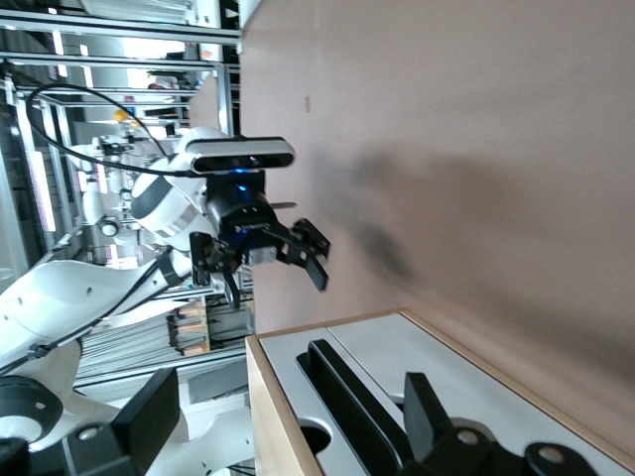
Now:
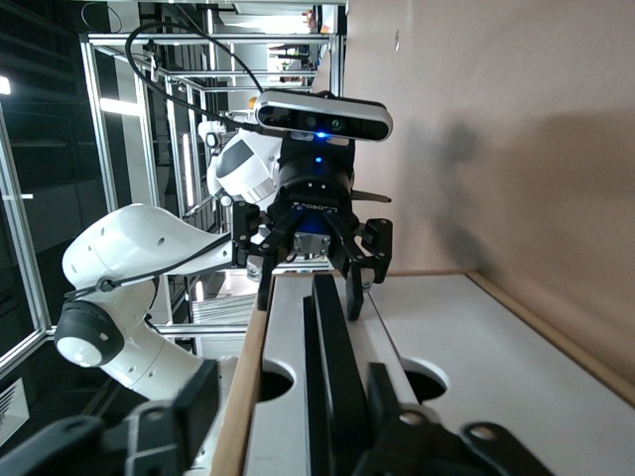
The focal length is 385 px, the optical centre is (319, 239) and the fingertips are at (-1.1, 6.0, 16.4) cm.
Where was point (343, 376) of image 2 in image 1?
[377, 413]
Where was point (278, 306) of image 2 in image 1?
[279, 369]
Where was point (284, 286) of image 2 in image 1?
[271, 347]
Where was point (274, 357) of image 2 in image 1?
[304, 414]
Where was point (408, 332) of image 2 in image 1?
[382, 371]
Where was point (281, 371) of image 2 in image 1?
[315, 425]
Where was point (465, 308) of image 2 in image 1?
[409, 343]
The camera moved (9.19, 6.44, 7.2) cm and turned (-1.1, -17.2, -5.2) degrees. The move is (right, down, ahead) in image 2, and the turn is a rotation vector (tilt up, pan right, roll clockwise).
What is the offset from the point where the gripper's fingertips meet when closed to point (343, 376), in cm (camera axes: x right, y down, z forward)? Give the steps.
Match in image 1: (377, 413)
Lens distortion: small
With the camera's turn undone = (377, 413) rotated by (1.1, 17.2, 5.2) degrees = (486, 430)
Disparity in x = 486 - 343 = 143 px
Pixels from centre = 486 - 319 = 167 px
Depth = (focal length · move right - pixels from centre · move ahead) / disparity = (385 · 9.19 - 167 · 7.2) / 143 = (3538.15 - 1202.4) / 143 = 2335.75 / 143 = 16.3 cm
Right of the camera = (x - centre x) · depth / focal length = (343 - 319) · 16.3 / 385 = 1.0 cm
Down from the camera = (y - centre y) · depth / focal length = (376 - 239) · 16.3 / 385 = 5.8 cm
Offset = (right, down, depth) - fingertips = (1.0, 5.8, 16.3) - (-1.1, 6.0, 16.4) = (2.1, -0.2, -0.1) cm
Is that point where the fingertips would close? maybe
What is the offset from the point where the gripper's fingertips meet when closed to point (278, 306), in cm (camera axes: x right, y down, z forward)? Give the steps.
Match in image 1: (279, 369)
Lens distortion: small
With the camera's turn undone = (279, 369) rotated by (1.1, 17.2, 5.2) degrees = (384, 363)
Disparity in x = 384 - 278 = 106 px
Pixels from centre = 384 - 319 = 65 px
Depth = (focal length · move right - pixels from centre · move ahead) / disparity = (385 · 9.19 - 65 · 7.2) / 106 = (3538.15 - 468) / 106 = 3070.15 / 106 = 29.0 cm
Right of the camera = (x - centre x) · depth / focal length = (278 - 319) · 29.0 / 385 = -3.1 cm
Down from the camera = (y - centre y) · depth / focal length = (306 - 239) · 29.0 / 385 = 5.0 cm
Offset = (right, down, depth) - fingertips = (-3.1, 5.0, 29.0) - (-1.1, 6.0, 16.4) = (-2.0, -1.0, 12.6) cm
Is that point where the fingertips would close? no
